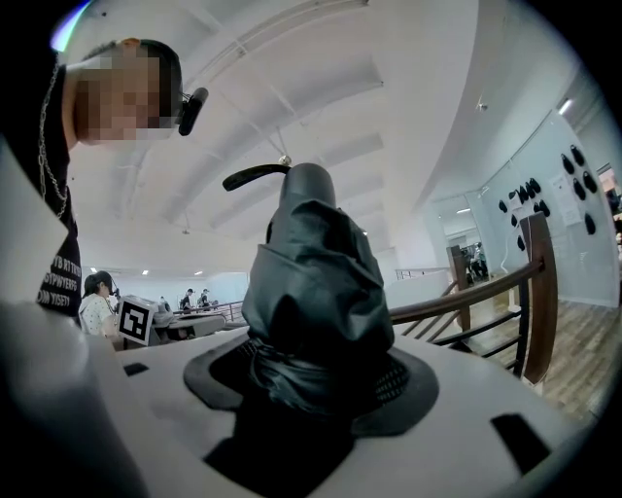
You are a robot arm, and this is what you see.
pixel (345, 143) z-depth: 2.47 m.
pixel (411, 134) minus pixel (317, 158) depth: -1.43 m.
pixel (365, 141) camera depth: 2.46 m.
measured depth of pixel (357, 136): 2.33 m.
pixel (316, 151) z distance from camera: 2.56 m.
